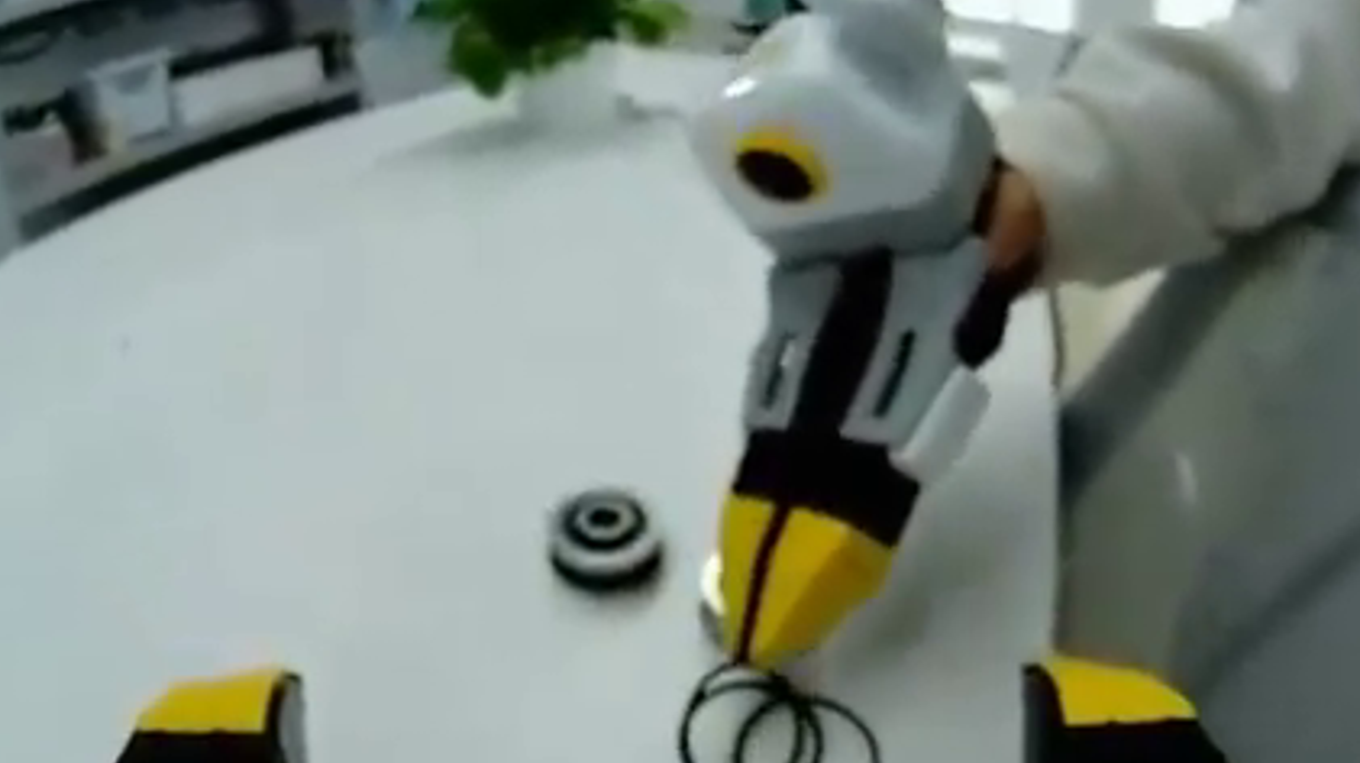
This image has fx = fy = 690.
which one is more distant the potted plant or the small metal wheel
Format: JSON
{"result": "potted plant"}
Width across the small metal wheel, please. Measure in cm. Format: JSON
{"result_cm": 3.7}
